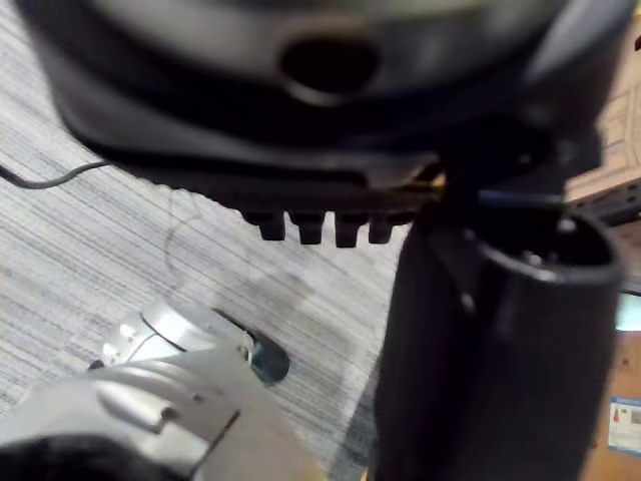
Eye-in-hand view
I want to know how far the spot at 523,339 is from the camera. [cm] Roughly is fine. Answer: about 4 centimetres
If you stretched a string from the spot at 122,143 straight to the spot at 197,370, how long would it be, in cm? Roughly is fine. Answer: about 16 centimetres
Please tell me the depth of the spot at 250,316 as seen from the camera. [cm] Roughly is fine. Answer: about 57 centimetres
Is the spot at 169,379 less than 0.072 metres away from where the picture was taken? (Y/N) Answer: N
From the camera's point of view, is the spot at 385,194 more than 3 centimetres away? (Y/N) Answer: Y
